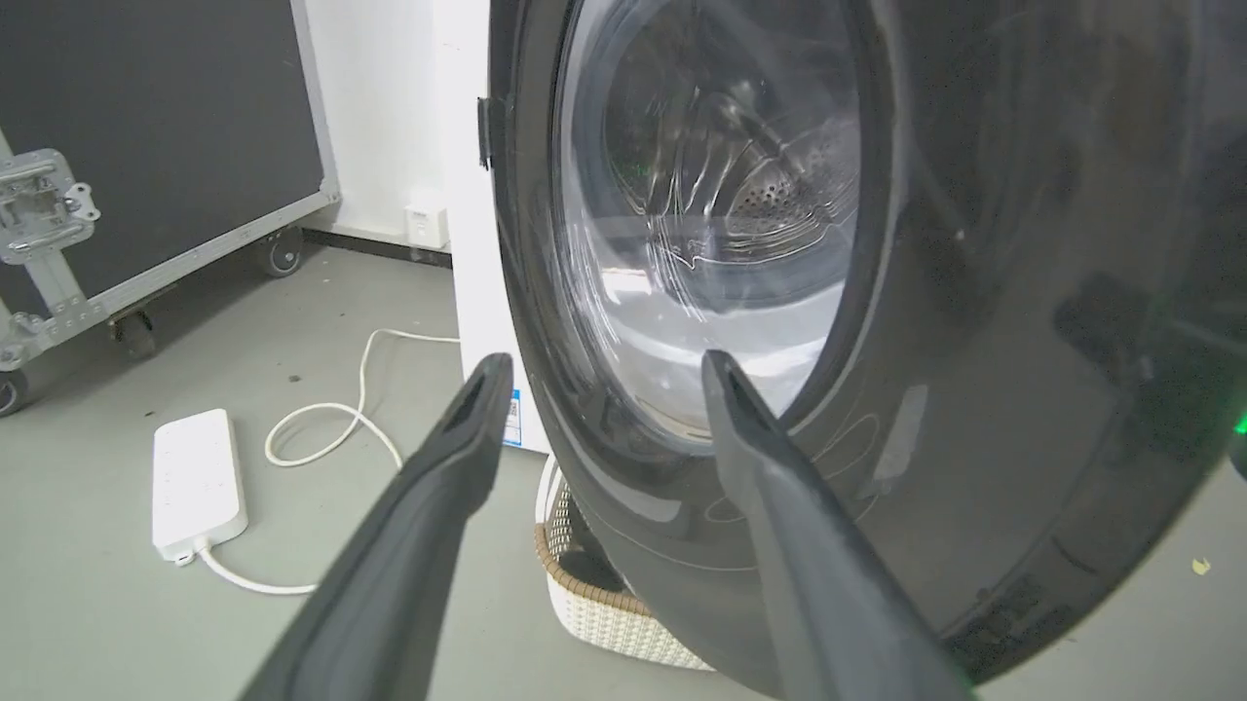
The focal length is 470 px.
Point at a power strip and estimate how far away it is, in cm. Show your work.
Pixel: (197, 485)
Edges: (153, 495), (240, 480)
Size in pixels = sqrt((240 - 153)^2 + (495 - 480)^2) = 88 px
Real size: about 10.4 cm
Distance from the camera = focal length * real size / size in pixels = 470 * 10.4 / 88 = 55.5 cm
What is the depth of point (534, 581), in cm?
56.9
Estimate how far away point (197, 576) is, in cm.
52.8
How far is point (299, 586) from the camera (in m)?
0.532
